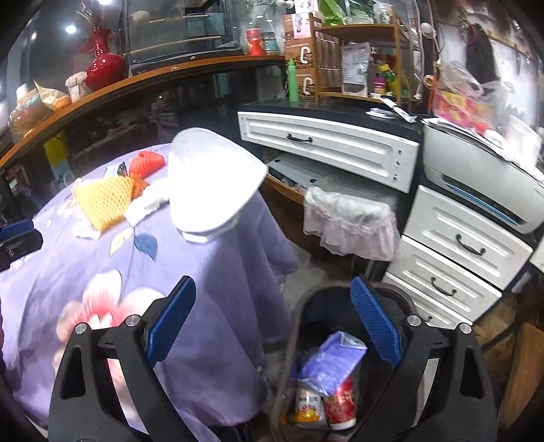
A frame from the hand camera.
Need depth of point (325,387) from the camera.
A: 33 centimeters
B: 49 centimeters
A
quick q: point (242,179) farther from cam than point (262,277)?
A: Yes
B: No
B
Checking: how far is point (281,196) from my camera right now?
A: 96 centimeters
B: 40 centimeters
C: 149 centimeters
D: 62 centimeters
A
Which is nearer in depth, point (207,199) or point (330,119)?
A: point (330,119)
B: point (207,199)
B
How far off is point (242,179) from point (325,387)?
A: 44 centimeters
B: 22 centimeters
A
